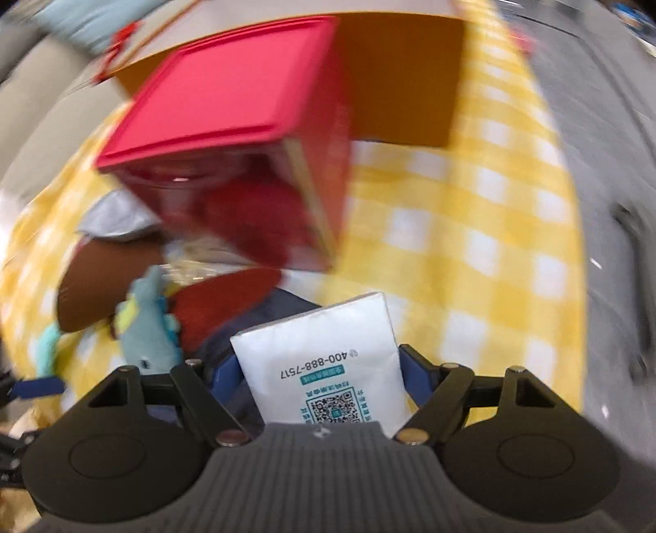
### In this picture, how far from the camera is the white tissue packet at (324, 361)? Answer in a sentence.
The camera depth at the white tissue packet at (324, 361) is 124mm.

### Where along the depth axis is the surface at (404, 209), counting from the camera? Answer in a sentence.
Along the camera's viewing axis, the surface at (404, 209) is 205mm out.

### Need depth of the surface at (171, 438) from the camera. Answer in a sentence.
Along the camera's viewing axis, the surface at (171, 438) is 50mm out.

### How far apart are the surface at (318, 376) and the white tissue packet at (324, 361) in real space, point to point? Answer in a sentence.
The direct distance between the surface at (318, 376) and the white tissue packet at (324, 361) works out to 7mm.

